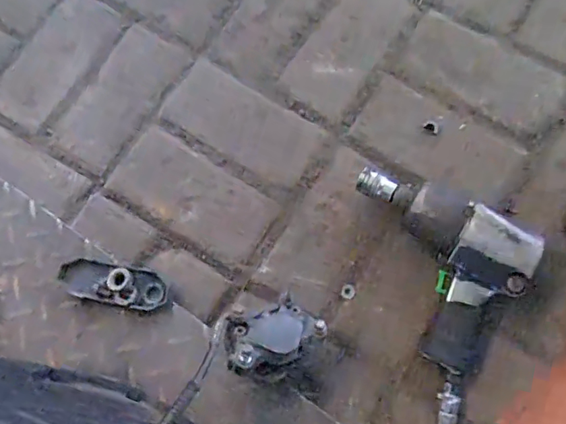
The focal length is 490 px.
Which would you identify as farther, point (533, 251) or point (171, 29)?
point (171, 29)

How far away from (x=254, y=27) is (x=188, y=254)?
30.7 cm

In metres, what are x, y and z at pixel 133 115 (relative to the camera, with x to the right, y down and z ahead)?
(-0.190, -0.123, 0.632)

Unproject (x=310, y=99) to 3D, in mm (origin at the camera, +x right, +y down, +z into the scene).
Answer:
(35, -141, 609)

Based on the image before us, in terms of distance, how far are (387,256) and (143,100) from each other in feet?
1.195

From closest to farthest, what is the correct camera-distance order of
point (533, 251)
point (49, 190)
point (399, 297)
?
point (533, 251)
point (399, 297)
point (49, 190)

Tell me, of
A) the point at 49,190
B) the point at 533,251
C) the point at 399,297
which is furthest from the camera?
the point at 49,190

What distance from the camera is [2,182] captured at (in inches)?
24.21

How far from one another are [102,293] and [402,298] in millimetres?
341

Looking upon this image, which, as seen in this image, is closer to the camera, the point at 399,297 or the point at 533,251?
the point at 533,251

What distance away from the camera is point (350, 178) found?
593 millimetres

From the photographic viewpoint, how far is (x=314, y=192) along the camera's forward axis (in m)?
0.593

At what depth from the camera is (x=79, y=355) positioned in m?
0.556

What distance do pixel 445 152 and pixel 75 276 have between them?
0.460m

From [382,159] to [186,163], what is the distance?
240 mm

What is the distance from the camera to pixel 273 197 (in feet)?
1.937

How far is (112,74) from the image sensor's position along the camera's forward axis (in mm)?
643

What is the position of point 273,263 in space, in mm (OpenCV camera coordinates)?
(-10, 61, 575)

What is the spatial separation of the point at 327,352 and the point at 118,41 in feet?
1.561

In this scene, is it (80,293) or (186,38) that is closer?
(80,293)

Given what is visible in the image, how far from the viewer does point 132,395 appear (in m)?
0.448

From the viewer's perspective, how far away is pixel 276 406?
511mm

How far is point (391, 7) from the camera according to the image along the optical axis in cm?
62.5
